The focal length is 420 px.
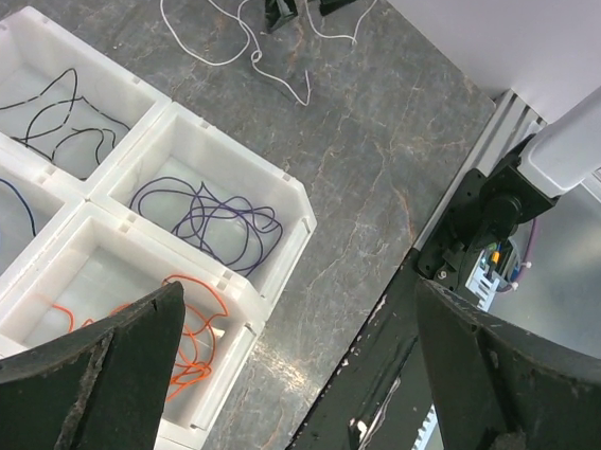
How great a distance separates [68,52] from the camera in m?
0.370

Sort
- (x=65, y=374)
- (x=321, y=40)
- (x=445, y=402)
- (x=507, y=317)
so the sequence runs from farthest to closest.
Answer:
(x=321, y=40) → (x=507, y=317) → (x=445, y=402) → (x=65, y=374)

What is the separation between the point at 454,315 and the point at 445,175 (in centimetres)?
51.1

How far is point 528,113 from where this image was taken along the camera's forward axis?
27.53 inches

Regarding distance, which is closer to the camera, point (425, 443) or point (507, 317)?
point (425, 443)

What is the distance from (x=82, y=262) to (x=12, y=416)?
0.340m

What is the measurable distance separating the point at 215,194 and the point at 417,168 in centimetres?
28.1

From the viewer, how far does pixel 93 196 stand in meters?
0.325

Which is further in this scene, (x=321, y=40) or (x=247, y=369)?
(x=321, y=40)

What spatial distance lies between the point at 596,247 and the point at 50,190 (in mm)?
741

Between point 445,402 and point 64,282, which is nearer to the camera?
point 445,402

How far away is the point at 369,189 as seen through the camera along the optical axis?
52.5 cm

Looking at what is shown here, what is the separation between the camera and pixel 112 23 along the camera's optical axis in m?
0.473

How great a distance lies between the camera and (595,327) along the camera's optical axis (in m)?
0.587

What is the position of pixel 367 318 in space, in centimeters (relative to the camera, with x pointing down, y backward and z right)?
(10.6, -46.8, 7.6)

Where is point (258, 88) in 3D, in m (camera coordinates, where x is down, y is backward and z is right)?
(-0.168, -0.515, -0.052)

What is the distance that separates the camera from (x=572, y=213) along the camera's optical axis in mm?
657

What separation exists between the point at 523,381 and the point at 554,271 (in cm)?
61.7

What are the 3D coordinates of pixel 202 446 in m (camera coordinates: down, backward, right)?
(0.197, -0.362, -0.087)

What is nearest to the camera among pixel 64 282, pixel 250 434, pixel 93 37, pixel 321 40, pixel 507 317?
pixel 64 282

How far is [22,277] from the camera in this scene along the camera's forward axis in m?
0.289

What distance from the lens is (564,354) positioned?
0.081m

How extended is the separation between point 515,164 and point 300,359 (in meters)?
0.299
